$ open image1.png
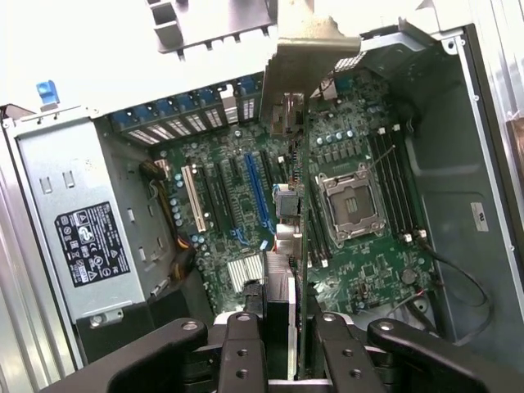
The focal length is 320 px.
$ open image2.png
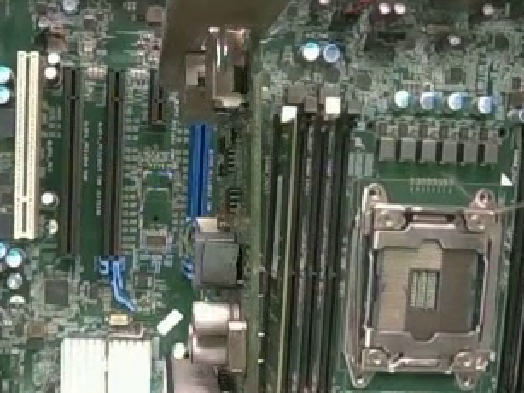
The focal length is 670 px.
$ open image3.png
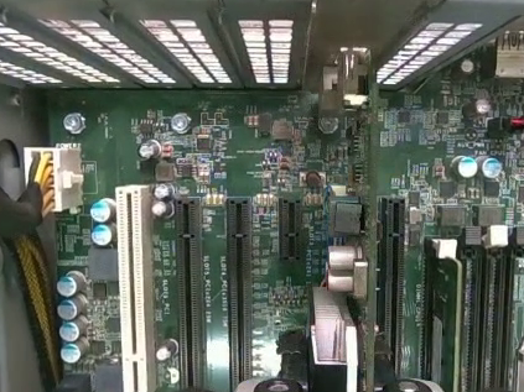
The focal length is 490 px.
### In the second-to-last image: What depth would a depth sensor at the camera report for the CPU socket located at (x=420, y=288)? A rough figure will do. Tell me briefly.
Estimated at 347 mm.

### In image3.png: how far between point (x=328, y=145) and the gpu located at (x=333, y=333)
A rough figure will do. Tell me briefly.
Roughly 90 mm in a straight line.

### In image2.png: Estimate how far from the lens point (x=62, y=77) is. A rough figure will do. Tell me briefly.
Roughly 310 mm from the viewpoint.

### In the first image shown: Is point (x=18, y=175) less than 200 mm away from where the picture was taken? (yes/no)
no

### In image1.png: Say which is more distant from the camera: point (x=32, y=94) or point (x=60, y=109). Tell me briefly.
My answer is point (x=32, y=94).

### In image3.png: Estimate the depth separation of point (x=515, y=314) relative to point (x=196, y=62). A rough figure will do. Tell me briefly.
It's 50 mm deeper.

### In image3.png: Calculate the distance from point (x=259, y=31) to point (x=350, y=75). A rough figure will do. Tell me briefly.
I get 29 mm.

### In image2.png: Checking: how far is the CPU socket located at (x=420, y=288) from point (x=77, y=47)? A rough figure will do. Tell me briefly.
Best guess: 204 mm.

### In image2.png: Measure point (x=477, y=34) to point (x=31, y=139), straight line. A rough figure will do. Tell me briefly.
Just about 220 mm.

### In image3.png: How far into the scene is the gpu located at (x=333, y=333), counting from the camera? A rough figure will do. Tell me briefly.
That's 125 mm.

